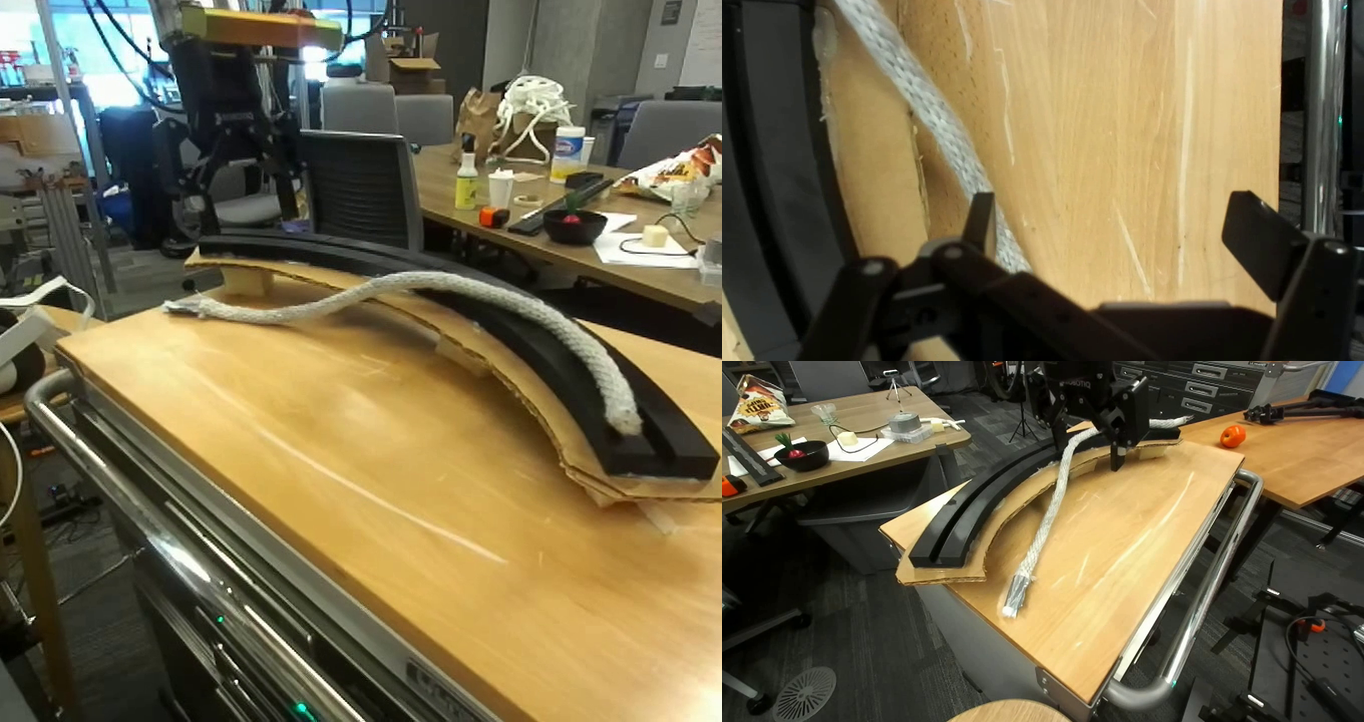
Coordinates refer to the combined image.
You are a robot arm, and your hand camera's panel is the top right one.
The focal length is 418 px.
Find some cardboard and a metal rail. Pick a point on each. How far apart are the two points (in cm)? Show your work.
Cardboard: at (877, 162), depth ≈ 23.7 cm
Metal rail: at (1324, 112), depth ≈ 32.4 cm
Offset across the image ≈ 31.5 cm
Depth offset = 32.4 − 23.7 = 8.7 cm
Straight-line distance = √(offset across the image² + depth offset²) = √(31.5² + 8.7²) = 32.7 cm
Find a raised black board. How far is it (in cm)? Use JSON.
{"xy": [779, 156], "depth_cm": 21.4}
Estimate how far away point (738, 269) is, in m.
0.222
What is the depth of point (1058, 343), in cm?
7.7
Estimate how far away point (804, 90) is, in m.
0.211
